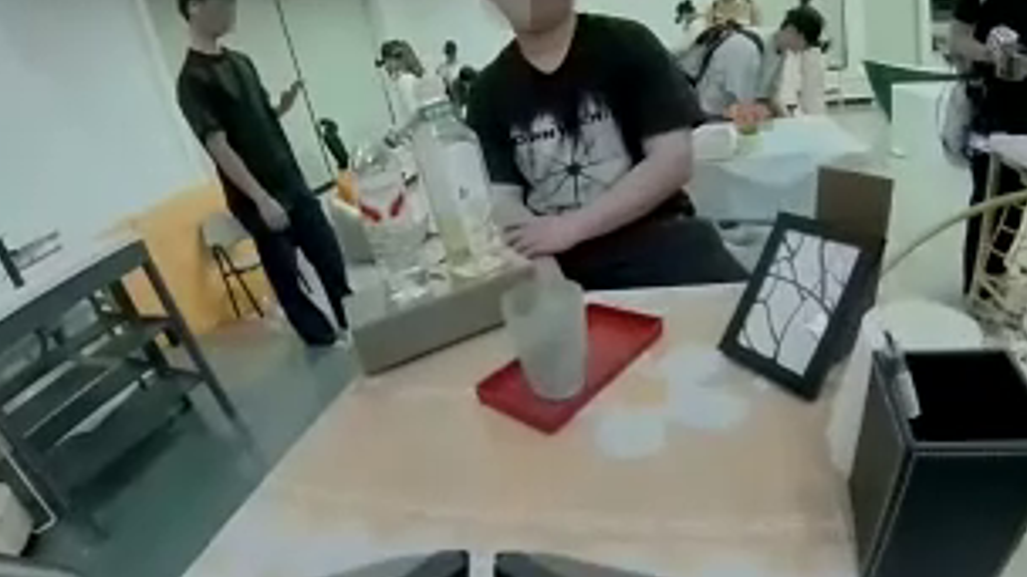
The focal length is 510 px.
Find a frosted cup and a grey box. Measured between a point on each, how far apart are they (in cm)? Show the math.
Frosted cup: at (542, 312), depth ≈ 44.7 cm
Grey box: at (934, 517), depth ≈ 19.2 cm
Offset in the image plane ≈ 19.7 cm
Depth offset = 44.7 - 19.2 = 25.5 cm
Straight-line distance = √(offset in the image plane² + depth offset²) = √(19.7² + 25.5²) = 32.2 cm
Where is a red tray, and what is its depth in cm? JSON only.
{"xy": [619, 335], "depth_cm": 54.7}
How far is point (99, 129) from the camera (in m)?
2.63
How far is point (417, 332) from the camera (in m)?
0.60
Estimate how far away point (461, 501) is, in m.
0.39
